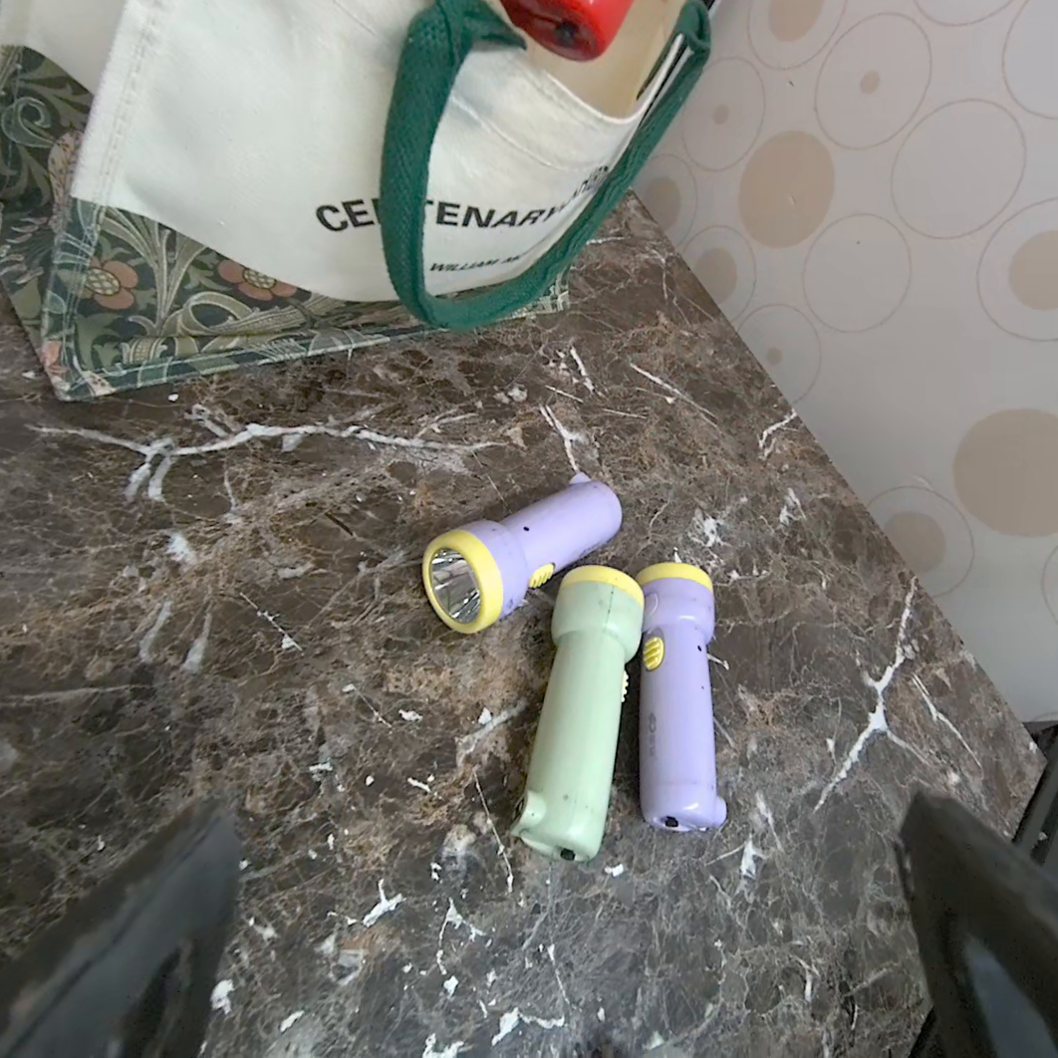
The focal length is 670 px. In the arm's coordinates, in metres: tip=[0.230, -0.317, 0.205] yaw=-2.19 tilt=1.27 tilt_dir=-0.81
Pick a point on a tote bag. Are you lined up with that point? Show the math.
Tote bag: pixel (293, 163)
Spot straight below the gripper: (269, 1000)
Error right in the picture ≈ -0.082 m (as if seen from straight overhead; perspective puts the point's pixel right of the landing spot)
Error up in the picture ≈ 0.212 m
Picture right, in the arm's axes = (cos(yaw), sin(yaw)) = (cos(-2.19), sin(-2.19)) = (-0.580, -0.814)
Picture up, in the arm's axes = (-sin(yaw), cos(yaw)) = (0.814, -0.580)
Move = error right × picture right + error up × picture up = -0.082 × (-0.580, -0.814) + 0.212 × (0.814, -0.580) = (0.220, -0.056) m
New position = tip + move = (0.230, -0.317) + (0.220, -0.056) = (0.450, -0.373) m
Distance to move = √(0.220² + (-0.056)²) = 0.227 m
Lined up (within 0.02 m)? 0.227 ≥ 0.02, so no
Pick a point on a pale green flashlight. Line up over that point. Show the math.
Pale green flashlight: pixel (599, 603)
Spot straight below the gripper: (269, 1000)
Error right in the picture ≈ 0.104 m
Error up in the picture ≈ 0.145 m
Picture right, in the arm's axes = (cos(yaw), sin(yaw)) = (cos(-2.19), sin(-2.19)) = (-0.580, -0.814)
Picture up, in the arm's axes = (-sin(yaw), cos(yaw)) = (0.814, -0.580)
Move = error right × picture right + error up × picture up = 0.104 × (-0.580, -0.814) + 0.145 × (0.814, -0.580) = (0.058, -0.169) m
New position = tip + move = (0.230, -0.317) + (0.058, -0.169) = (0.288, -0.486) m
Distance to move = √(0.058² + (-0.169)²) = 0.179 m
Lined up before the move (within 0.02 m)? 0.179 ≥ 0.02, so no
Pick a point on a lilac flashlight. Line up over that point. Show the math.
Lilac flashlight: pixel (486, 562)
Spot straight below the gripper: (269, 1000)
Error right in the picture ≈ 0.042 m
Error up in the picture ≈ 0.146 m
Picture right, in the arm's axes = (cos(yaw), sin(yaw)) = (cos(-2.19), sin(-2.19)) = (-0.580, -0.814)
Picture up, in the arm's axes = (-sin(yaw), cos(yaw)) = (0.814, -0.580)
Move = error right × picture right + error up × picture up = 0.042 × (-0.580, -0.814) + 0.146 × (0.814, -0.580) = (0.094, -0.119) m
New position = tip + move = (0.230, -0.317) + (0.094, -0.119) = (0.324, -0.436) m
Distance to move = √(0.094² + (-0.119)²) = 0.152 m
Lined up before the move (within 0.02 m)? 0.152 ≥ 0.02, so no
